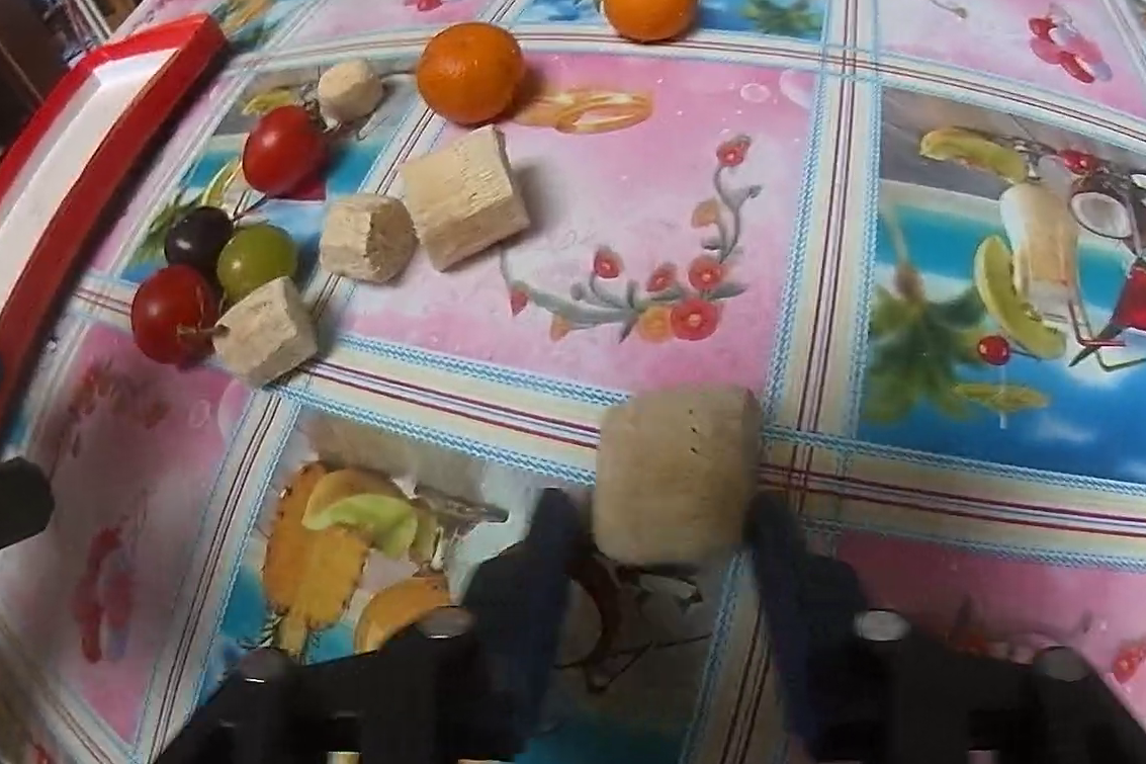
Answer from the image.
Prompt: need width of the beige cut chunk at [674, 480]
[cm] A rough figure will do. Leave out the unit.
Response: 3

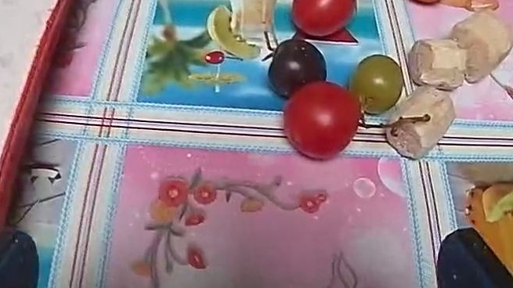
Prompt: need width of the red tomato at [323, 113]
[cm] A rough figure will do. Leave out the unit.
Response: 3

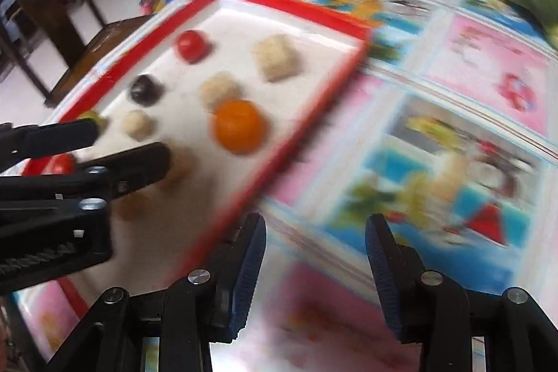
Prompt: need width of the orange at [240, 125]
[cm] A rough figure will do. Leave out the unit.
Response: 3

